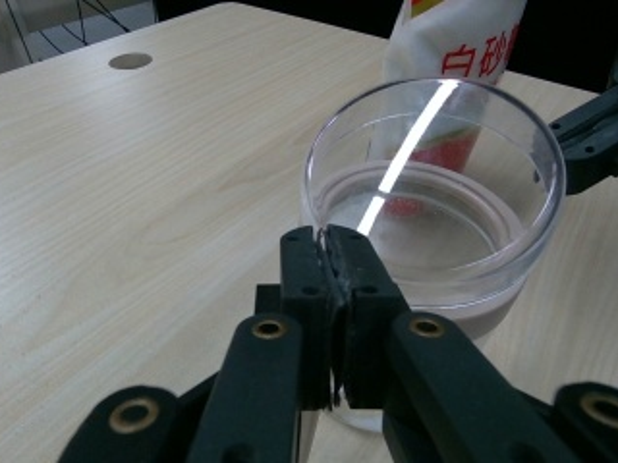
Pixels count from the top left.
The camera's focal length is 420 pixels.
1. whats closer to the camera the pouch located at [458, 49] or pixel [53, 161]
That would be the pouch located at [458, 49].
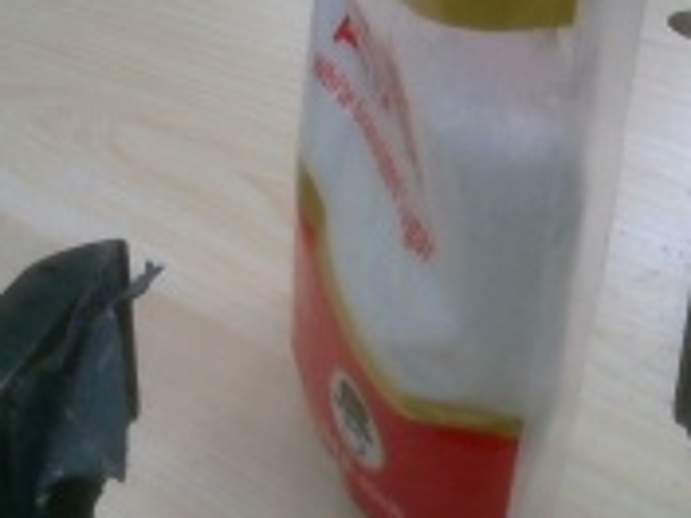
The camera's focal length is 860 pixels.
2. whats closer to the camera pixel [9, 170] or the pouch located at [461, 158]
That would be the pouch located at [461, 158].
